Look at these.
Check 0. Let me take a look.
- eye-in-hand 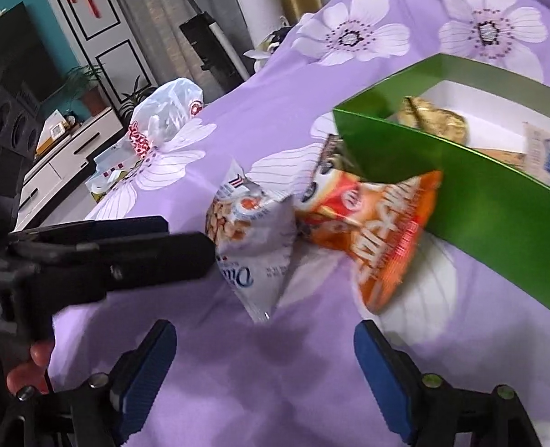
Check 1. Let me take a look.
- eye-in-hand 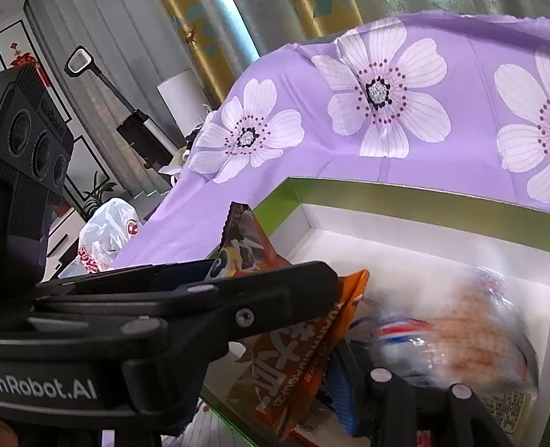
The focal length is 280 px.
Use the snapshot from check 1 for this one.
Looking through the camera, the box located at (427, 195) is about 188 mm away.
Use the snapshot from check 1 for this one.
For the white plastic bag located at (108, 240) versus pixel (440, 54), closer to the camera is pixel (440, 54).
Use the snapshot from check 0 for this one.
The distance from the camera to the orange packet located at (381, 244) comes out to 131 mm.
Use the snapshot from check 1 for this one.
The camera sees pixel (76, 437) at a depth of 41 mm.
